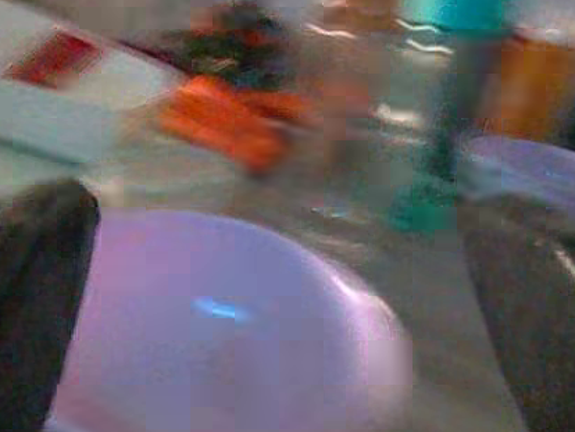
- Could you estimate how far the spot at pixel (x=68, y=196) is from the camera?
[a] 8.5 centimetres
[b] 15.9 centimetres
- [a]
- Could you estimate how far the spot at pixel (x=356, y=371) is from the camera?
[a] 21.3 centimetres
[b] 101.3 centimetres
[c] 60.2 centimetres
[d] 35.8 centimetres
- [a]
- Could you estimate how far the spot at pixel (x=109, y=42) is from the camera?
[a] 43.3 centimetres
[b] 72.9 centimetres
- [a]
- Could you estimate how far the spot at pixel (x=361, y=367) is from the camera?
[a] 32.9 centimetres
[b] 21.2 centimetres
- [b]
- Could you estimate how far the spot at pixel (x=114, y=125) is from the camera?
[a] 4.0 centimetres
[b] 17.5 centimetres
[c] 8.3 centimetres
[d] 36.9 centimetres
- [d]
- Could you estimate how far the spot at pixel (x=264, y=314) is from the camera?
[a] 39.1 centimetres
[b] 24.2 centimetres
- [b]
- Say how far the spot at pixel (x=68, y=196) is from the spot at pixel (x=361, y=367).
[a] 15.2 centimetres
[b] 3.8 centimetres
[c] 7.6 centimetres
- [a]
